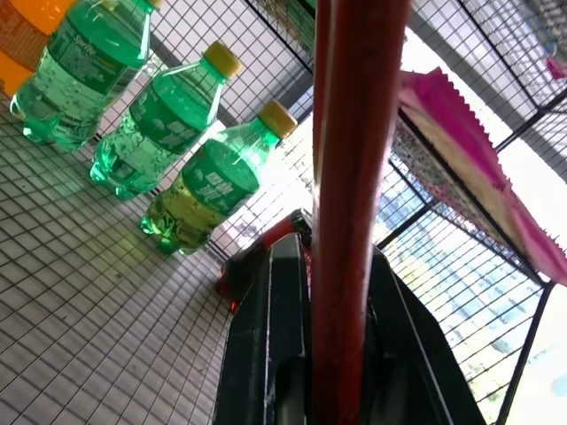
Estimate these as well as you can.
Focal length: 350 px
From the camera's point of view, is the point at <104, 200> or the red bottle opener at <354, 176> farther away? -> The point at <104, 200>, I'd say.
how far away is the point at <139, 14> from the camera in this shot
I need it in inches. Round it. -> Roughly 10 in.
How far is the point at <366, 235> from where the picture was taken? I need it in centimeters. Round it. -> 5 cm or so.
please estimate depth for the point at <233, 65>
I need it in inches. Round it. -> The camera is 12 in from the point at <233, 65>.
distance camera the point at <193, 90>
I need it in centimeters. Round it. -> 29 cm.
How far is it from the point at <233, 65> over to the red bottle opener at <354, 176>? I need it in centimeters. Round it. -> Approximately 28 cm.
